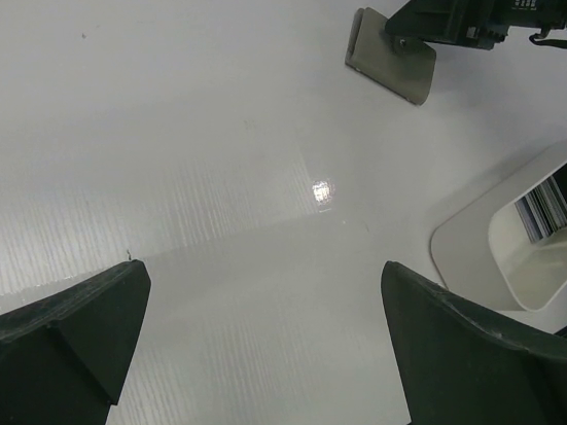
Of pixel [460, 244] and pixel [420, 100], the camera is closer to pixel [460, 244].
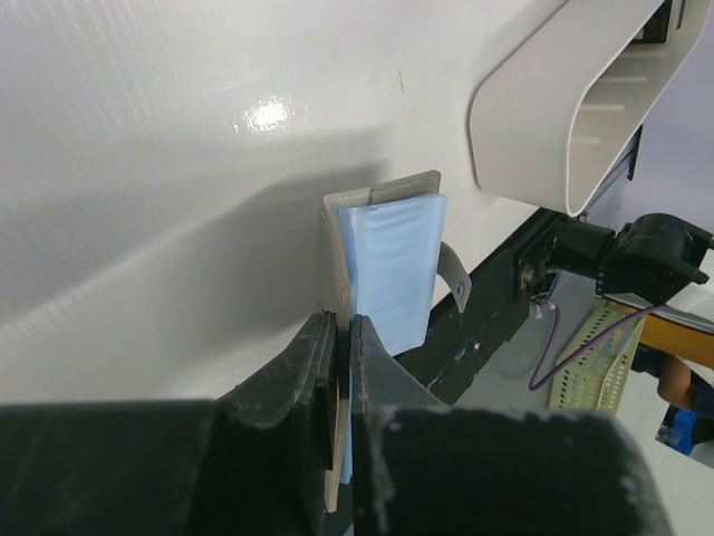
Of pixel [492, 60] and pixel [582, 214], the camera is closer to pixel [492, 60].
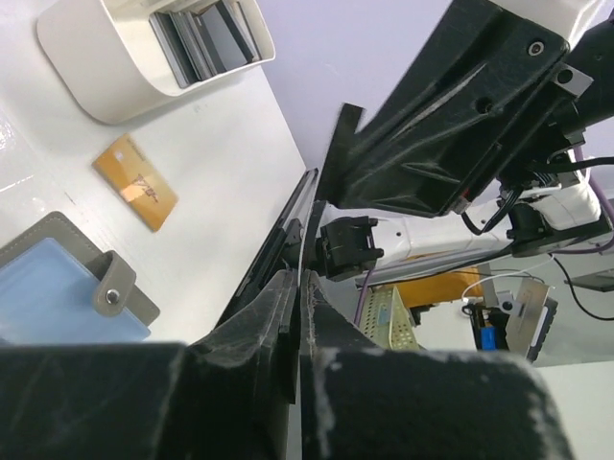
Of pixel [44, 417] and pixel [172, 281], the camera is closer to pixel [44, 417].
